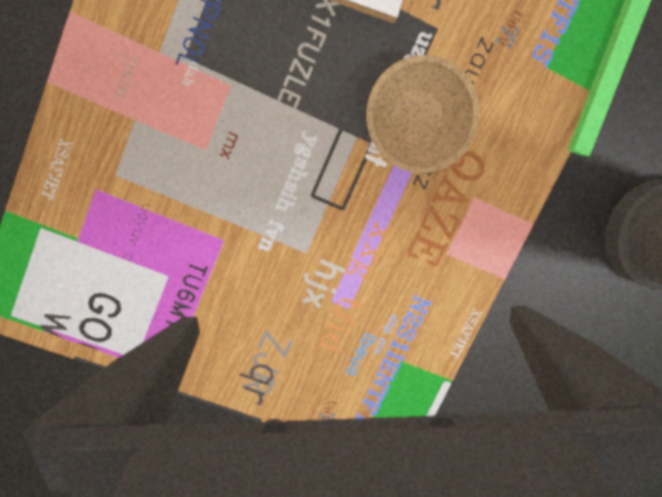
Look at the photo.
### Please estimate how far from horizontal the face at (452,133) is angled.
49°

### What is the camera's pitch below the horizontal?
76°

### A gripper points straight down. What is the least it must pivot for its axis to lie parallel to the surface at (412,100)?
89°

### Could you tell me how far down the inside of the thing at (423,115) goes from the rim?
2.1 cm

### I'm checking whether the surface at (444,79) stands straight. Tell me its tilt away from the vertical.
37°

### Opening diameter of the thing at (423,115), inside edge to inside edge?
7.2 cm

